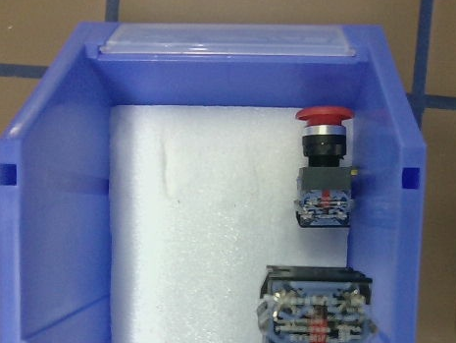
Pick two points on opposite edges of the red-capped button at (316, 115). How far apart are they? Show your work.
Real size ~ 3.8 cm
Opposite edges: (296, 117), (353, 113)
Size in the image = sqrt((353 - 296)**2 + (117 - 113)**2) = 57 px
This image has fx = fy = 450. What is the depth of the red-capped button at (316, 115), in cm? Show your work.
Distance from the camera = focal length * real size / size in the image = 450 * 3.8 / 57 = 30.0 cm
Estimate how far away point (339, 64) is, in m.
0.286
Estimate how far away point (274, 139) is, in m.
0.328
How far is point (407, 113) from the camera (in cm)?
23.8
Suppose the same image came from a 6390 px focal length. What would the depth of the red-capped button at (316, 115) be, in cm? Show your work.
Distance from the camera = focal length * real size / size in the image = 6390 * 3.8 / 57 = 426.0 cm
